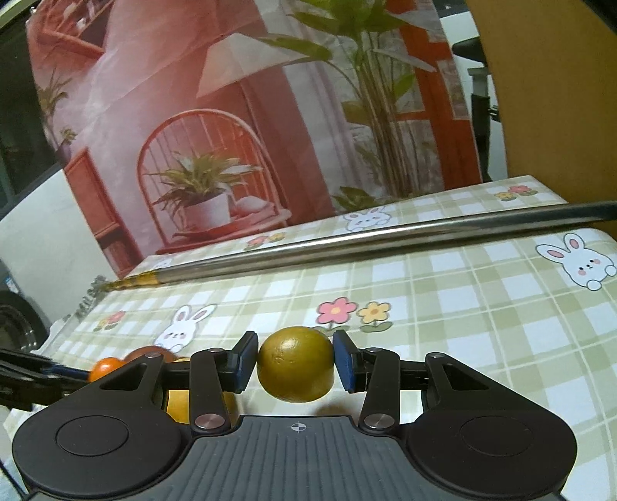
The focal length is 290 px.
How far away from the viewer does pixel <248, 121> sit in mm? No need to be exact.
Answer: 603 millimetres or so.
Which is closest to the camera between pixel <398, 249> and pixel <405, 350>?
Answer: Pixel <405, 350> is closest.
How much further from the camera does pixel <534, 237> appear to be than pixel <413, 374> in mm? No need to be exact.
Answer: It's 150 millimetres deeper.
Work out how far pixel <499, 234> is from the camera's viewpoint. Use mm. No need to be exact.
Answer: I'd say 266 millimetres.
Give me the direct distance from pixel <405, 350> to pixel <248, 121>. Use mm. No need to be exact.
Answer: About 601 millimetres.
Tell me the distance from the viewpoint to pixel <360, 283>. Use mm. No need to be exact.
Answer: 297 millimetres.
